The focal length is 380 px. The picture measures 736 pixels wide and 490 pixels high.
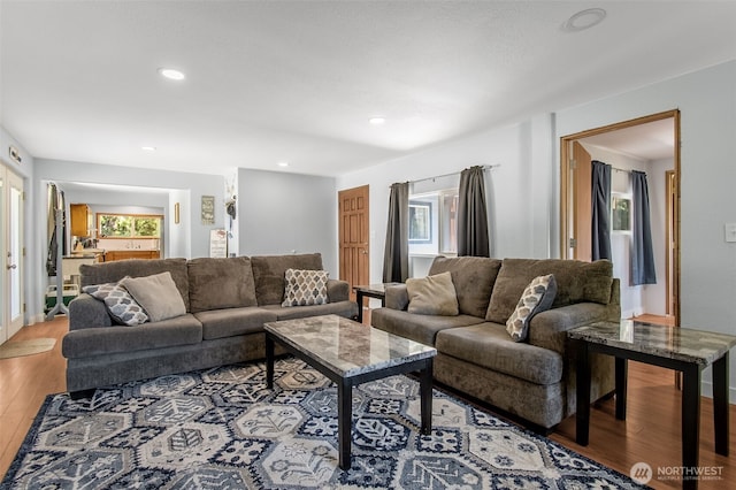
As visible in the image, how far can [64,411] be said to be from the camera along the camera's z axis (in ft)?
7.88

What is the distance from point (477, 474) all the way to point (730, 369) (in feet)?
6.87

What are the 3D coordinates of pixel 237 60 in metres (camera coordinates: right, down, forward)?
(-0.84, -1.18, 2.41)

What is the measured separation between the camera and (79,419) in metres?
2.29

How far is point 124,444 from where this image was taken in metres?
2.00

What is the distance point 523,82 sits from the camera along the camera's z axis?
2775 mm

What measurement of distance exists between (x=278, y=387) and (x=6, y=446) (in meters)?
1.48

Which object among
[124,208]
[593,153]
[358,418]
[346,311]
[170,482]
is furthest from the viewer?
[124,208]

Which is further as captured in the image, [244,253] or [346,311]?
[244,253]

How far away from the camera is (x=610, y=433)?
2148 mm

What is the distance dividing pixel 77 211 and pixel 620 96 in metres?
10.4

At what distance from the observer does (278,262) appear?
13.4 feet

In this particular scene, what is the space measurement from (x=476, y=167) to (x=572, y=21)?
2.17 metres

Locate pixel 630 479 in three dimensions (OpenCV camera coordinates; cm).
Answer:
(120, 106, 171)

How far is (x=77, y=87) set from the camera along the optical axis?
111 inches

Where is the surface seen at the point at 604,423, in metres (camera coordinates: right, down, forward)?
(1.42, 1.07, 2.26)

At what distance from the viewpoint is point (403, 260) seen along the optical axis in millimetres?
5148

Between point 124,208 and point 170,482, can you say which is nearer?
point 170,482

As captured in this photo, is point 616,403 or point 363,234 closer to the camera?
point 616,403

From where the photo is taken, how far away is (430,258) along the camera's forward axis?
16.4ft

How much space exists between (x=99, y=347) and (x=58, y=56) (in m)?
1.91

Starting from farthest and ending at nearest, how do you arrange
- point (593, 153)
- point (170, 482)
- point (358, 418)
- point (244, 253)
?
point (244, 253)
point (593, 153)
point (358, 418)
point (170, 482)

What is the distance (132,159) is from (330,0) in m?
4.63
